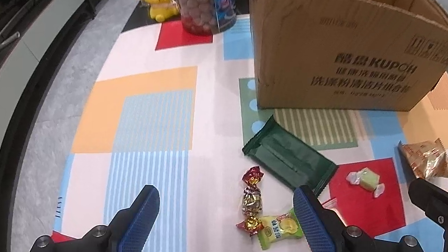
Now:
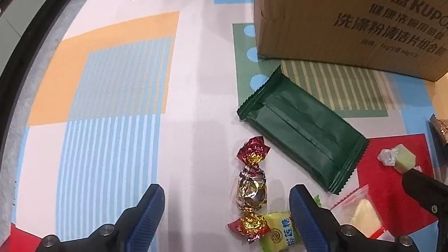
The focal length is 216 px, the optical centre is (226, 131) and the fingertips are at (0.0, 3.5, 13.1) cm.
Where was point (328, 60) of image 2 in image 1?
[310, 106]
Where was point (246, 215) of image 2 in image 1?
[248, 218]
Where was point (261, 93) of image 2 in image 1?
[259, 136]
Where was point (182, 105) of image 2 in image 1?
[203, 144]
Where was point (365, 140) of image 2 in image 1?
[335, 166]
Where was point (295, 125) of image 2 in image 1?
[282, 158]
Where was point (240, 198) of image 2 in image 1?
[244, 206]
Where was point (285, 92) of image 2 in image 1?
[275, 135]
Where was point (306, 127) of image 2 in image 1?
[289, 159]
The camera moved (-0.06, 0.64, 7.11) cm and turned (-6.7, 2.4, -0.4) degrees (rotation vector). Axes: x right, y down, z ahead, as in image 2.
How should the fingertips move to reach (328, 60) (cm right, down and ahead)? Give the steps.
Match in image 1: (310, 106)
Lens distortion: too large to triangulate
Depth by eye ≈ 16.7 cm
Right of the camera ≈ 8.9 cm
Down from the camera ≈ -6.2 cm
Offset = (right, down, depth) - fingertips = (8.9, -6.2, 16.7) - (0.0, 3.5, 13.1) = (8.9, -9.7, 3.6) cm
Between the fingers? no
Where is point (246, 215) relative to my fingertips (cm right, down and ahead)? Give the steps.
Match in image 1: (248, 218)
Lens distortion: too large to triangulate
Depth by eye ≈ 12.7 cm
Right of the camera ≈ 1.2 cm
Down from the camera ≈ 5.2 cm
Offset = (right, down, depth) - fingertips = (1.2, 5.2, 12.7) - (0.0, 3.5, 13.1) = (1.2, 1.7, -0.4) cm
Between the fingers? maybe
